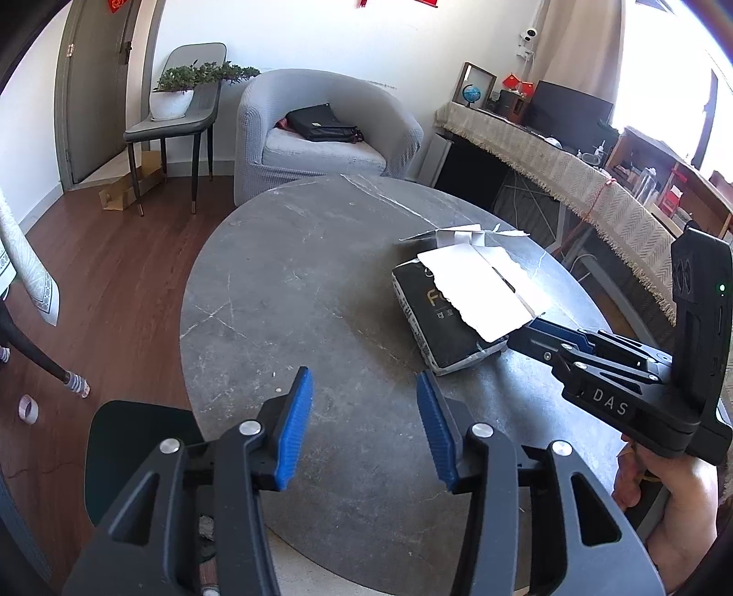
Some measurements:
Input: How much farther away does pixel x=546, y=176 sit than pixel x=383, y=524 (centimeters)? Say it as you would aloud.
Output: Seventy-one centimetres.
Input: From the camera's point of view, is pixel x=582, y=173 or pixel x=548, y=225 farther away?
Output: Pixel x=548, y=225.
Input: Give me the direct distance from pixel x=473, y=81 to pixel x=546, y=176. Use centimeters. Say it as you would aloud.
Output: Ninety-six centimetres.
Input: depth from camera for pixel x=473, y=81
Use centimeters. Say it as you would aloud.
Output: One hundred twenty-one centimetres.
